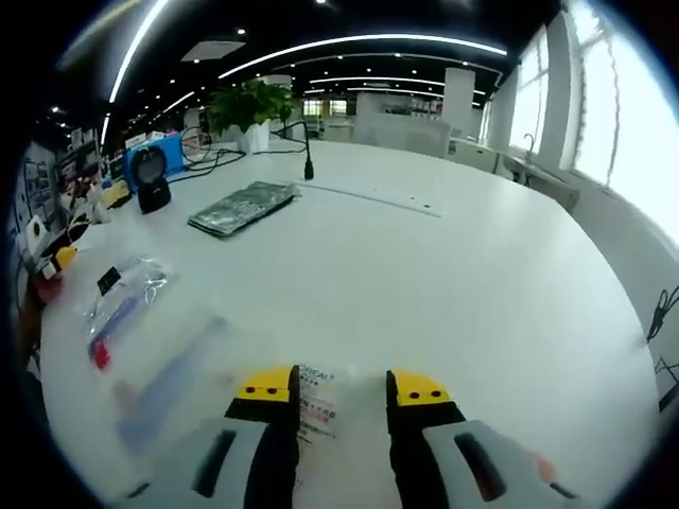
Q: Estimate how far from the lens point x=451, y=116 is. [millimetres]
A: I'd say 3644mm.
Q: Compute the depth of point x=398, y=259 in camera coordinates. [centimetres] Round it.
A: 22cm, roughly.
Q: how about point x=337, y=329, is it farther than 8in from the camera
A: no
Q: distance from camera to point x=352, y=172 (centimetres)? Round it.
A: 47cm from the camera.
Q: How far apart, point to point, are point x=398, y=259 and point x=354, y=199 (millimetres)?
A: Straight line: 155mm.
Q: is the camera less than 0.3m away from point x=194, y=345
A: yes
